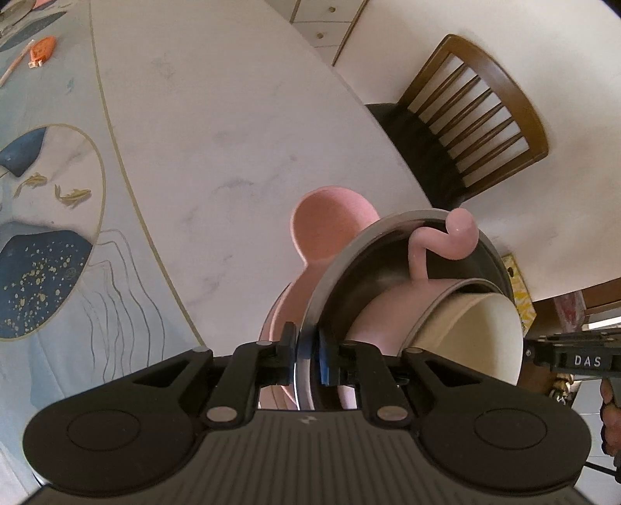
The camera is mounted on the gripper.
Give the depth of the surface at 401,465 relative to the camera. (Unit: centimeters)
About 4.3 centimetres.
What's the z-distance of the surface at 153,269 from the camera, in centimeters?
I'd estimate 22.6 centimetres.
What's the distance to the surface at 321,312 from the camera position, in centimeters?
13.9 centimetres from the camera.
